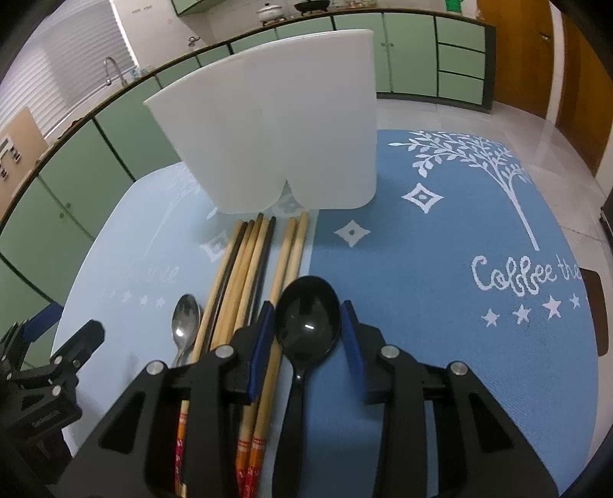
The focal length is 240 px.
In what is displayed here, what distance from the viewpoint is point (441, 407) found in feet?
0.185

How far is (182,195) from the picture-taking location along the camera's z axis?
0.802 ft

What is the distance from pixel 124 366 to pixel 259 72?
228mm

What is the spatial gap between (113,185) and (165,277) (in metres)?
1.330

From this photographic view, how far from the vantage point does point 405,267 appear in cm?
13.5

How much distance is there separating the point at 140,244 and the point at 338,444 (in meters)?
0.258

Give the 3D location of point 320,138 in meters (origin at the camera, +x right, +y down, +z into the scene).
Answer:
(0.008, -0.065, 0.125)

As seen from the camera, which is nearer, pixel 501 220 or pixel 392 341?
pixel 392 341

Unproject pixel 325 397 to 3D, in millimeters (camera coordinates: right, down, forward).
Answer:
(9, 75, 103)

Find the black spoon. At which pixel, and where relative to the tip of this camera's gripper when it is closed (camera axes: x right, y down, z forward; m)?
[307, 318], offset (-0.001, -0.003, -0.017)

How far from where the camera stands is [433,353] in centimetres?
10.2

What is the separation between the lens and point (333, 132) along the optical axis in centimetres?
12.1

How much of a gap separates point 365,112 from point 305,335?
122mm

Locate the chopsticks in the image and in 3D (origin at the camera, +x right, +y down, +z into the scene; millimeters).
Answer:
(245, 276), at (-41, 17, 152)

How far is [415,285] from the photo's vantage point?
0.415 feet

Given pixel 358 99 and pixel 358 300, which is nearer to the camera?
pixel 358 99

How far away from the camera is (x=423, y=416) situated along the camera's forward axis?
4.5cm

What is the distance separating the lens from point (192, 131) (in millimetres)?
127

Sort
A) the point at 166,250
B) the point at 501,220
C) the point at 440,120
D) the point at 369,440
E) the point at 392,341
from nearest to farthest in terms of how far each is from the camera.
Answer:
the point at 369,440 → the point at 392,341 → the point at 501,220 → the point at 166,250 → the point at 440,120

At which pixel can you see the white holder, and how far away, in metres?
(268,126), 0.127 metres
